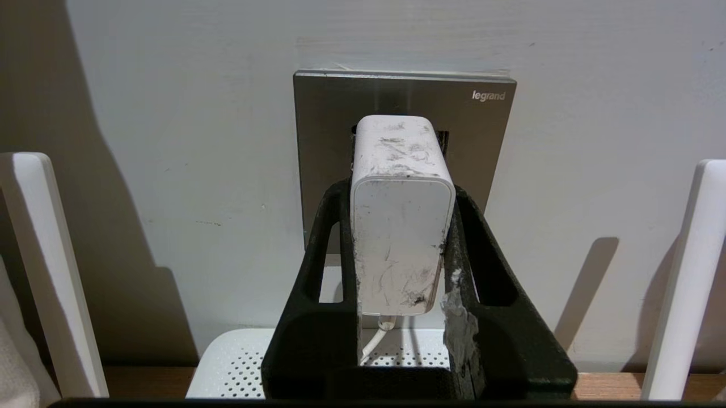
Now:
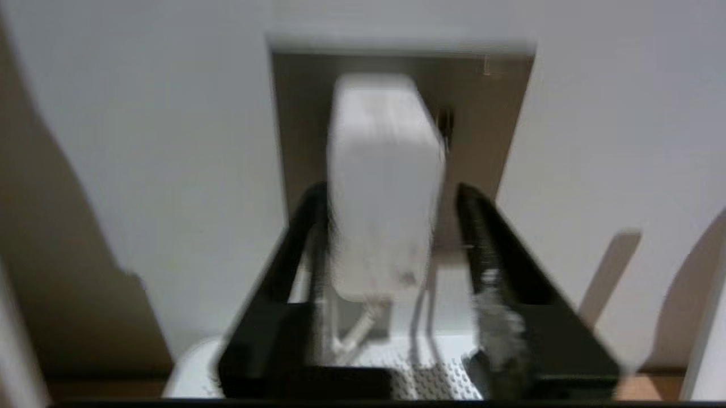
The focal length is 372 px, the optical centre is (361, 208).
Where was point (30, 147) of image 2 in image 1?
[88, 158]
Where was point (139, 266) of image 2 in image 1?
[172, 261]
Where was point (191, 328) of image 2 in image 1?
[215, 320]
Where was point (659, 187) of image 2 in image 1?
[632, 198]
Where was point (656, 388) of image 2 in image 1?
[639, 387]
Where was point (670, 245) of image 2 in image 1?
[645, 251]
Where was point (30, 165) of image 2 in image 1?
[87, 173]
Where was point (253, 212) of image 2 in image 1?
[272, 215]
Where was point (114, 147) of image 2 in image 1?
[157, 158]
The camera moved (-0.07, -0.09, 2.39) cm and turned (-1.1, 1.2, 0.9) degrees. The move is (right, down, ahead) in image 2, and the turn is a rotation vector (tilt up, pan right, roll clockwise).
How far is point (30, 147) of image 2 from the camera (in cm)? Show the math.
In image 1: (88, 158)
Lens distortion: small
With the camera's turn undone = (88, 158) rotated by (1.1, -1.2, -0.9) degrees = (74, 154)
Shift in x = 74 − 30 = 44 px
Pixels from centre = 74 − 361 = -287 px
Depth = (focal length × move right − pixels from centre × move ahead) / shift = (372 × (-0.07) − (-287) × 2.39) / 44 = (-26.04 − (-685.93)) / 44 = 659.89 / 44 = 15.0 cm
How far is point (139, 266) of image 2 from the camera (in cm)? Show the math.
In image 1: (172, 261)
Lens distortion: small
With the camera's turn undone = (172, 261) rotated by (1.1, -1.2, -0.9) degrees = (163, 257)
Shift in x = 163 − 139 = 24 px
Pixels from centre = 163 − 361 = -198 px
Depth = (focal length × move right − pixels from centre × move ahead) / shift = (372 × (-0.07) − (-198) × 2.39) / 24 = (-26.04 − (-473.22)) / 24 = 447.18 / 24 = 18.6 cm
